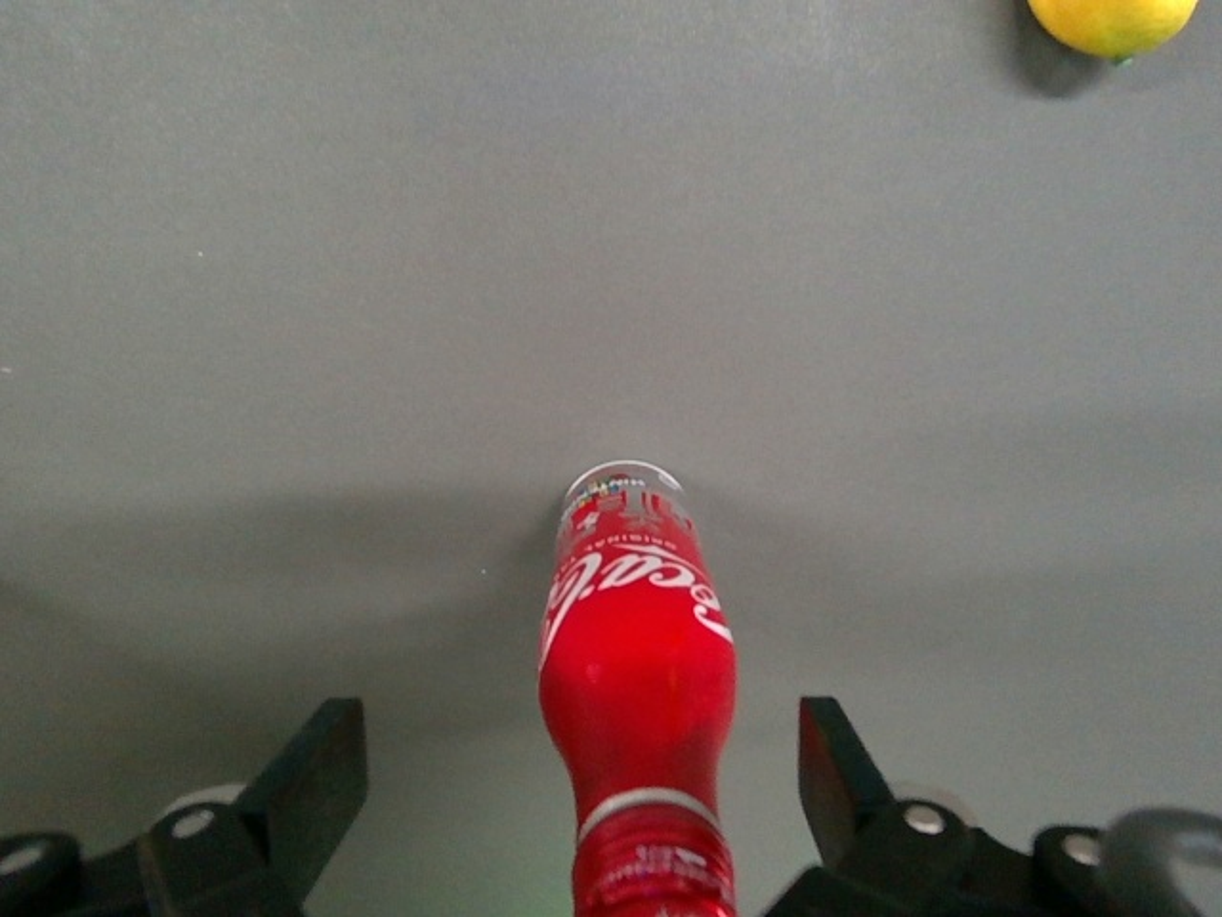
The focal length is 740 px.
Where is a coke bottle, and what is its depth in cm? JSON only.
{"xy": [634, 644], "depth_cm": 15.5}
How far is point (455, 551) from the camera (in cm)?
29.1
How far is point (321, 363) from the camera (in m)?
0.268
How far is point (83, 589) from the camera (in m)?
0.286
